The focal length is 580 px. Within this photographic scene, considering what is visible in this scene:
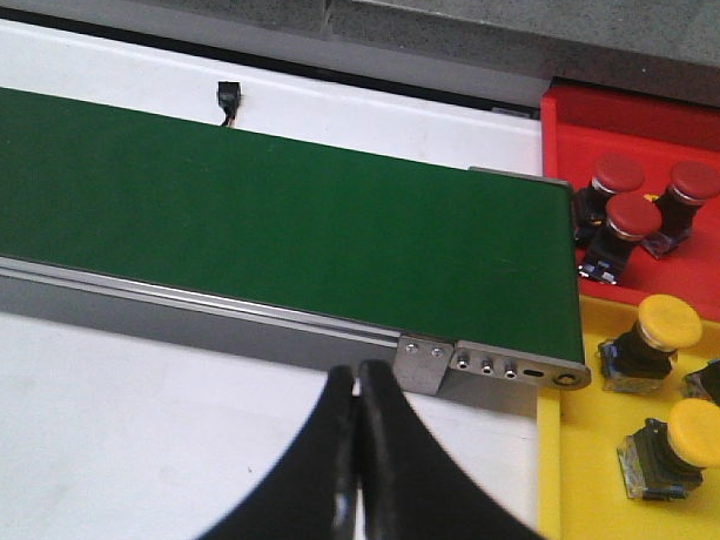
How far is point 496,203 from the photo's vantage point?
413 millimetres

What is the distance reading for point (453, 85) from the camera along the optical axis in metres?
0.580

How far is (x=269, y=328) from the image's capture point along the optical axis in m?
0.361

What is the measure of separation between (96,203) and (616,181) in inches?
14.39

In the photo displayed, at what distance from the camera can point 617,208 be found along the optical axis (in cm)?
40.9

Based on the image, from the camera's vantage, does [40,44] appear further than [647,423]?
Yes

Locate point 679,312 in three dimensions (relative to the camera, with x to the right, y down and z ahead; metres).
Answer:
(0.195, 0.026, 0.358)

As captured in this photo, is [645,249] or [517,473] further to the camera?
[645,249]

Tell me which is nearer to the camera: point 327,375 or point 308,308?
point 308,308

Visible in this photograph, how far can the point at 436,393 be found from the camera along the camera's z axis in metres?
0.394

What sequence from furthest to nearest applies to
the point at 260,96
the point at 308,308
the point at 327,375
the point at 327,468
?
the point at 260,96 → the point at 327,375 → the point at 308,308 → the point at 327,468

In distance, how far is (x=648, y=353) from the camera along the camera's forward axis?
1.211 feet

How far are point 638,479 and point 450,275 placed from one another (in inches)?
6.46

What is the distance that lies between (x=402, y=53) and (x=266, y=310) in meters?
0.330

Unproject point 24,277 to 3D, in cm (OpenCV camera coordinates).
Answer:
(-20.7, 0.5, 35.8)

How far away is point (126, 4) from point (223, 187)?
30.5cm

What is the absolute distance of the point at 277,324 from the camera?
0.355 m

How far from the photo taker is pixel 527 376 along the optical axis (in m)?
0.349

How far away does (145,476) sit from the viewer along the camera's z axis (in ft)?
1.157

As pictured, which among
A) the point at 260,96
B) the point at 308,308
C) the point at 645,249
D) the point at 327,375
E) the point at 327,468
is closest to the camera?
the point at 327,468

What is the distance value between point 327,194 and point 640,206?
0.220 m

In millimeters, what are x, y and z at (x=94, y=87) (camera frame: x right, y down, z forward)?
(-258, -178, 561)

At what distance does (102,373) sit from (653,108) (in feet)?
1.717
